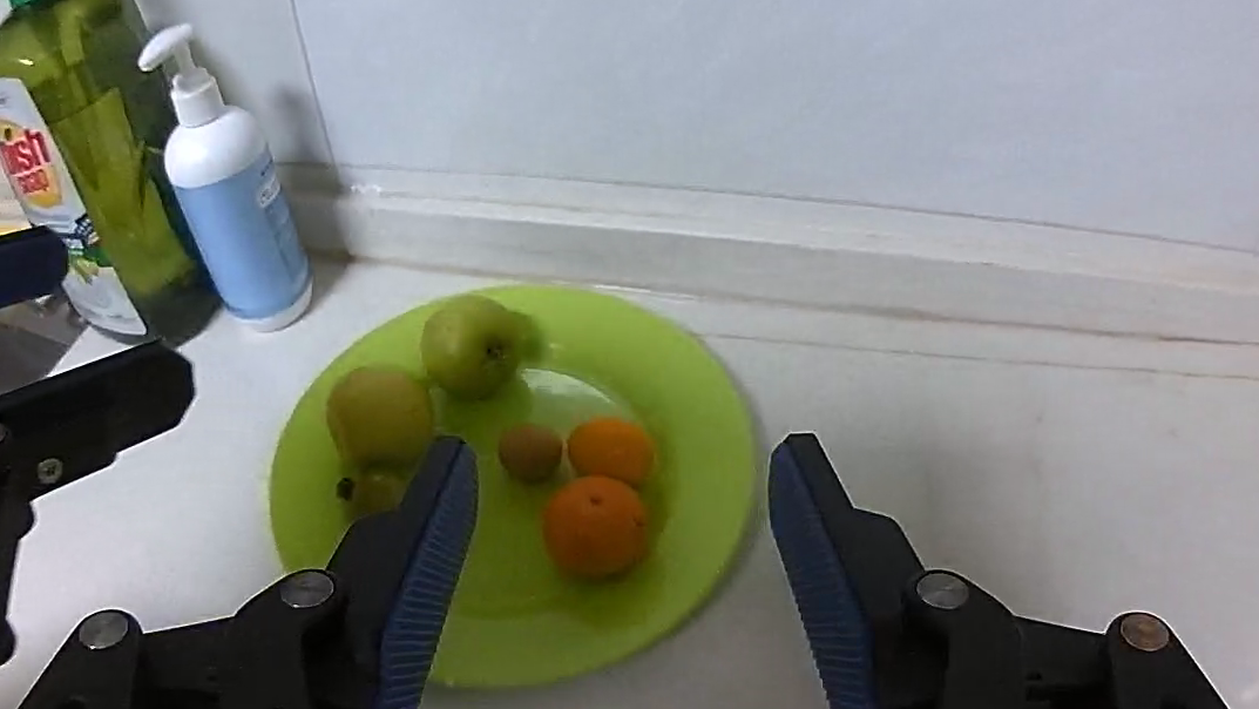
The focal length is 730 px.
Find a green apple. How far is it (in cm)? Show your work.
Location: (479, 341)
Endpoints: (429, 317), (515, 374)
Apparent span = √((515 − 429)² + (374 − 317)²) = 103 px
Physical span ≈ 5.0 cm
Distance from the camera = focal length × physical span / apparent span = 730 × 5.0 / 103 = 35.4 cm
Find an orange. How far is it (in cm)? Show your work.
Location: (596, 515)
Endpoints: (542, 528), (647, 528)
Apparent span = 647 − 542 = 105 px
Physical span ≈ 4.1 cm
Distance from the camera = focal length × physical span / apparent span = 730 × 4.1 / 105 = 28.5 cm
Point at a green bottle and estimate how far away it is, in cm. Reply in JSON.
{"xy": [81, 123], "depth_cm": 29.7}
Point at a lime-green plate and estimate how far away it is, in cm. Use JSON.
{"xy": [518, 627], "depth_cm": 25.4}
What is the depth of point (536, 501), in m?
0.31
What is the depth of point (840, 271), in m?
0.39
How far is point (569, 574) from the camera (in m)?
0.28
